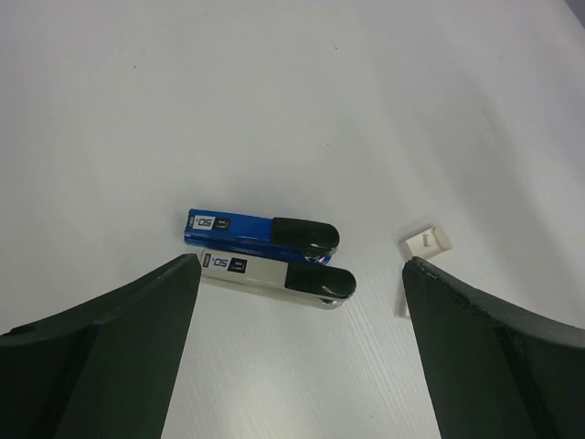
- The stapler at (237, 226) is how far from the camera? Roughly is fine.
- 33 centimetres
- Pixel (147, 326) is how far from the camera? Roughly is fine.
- 10 centimetres
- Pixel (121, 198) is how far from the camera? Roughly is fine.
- 36 centimetres
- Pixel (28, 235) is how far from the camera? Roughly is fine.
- 33 centimetres
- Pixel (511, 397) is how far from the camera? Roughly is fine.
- 7 centimetres
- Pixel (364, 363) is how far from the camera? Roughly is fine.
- 36 centimetres
